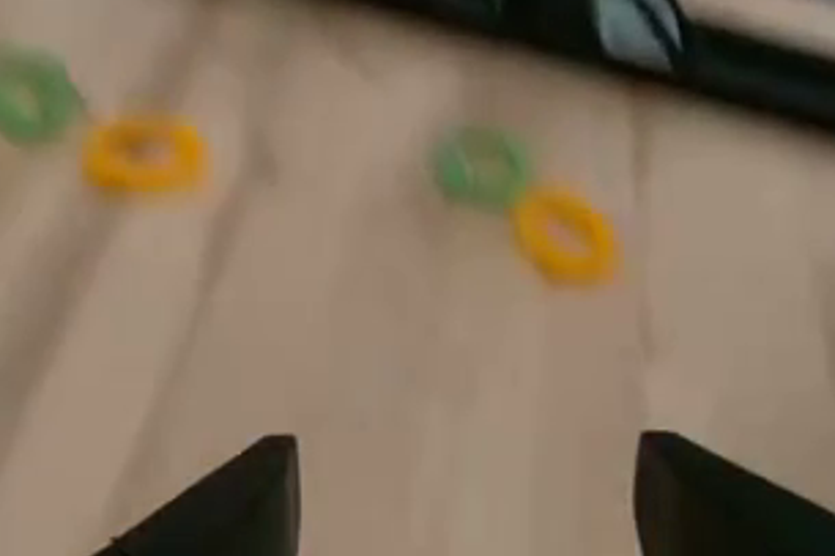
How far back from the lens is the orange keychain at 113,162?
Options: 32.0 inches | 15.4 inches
15.4 inches
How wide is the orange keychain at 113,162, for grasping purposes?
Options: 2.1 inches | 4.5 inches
2.1 inches
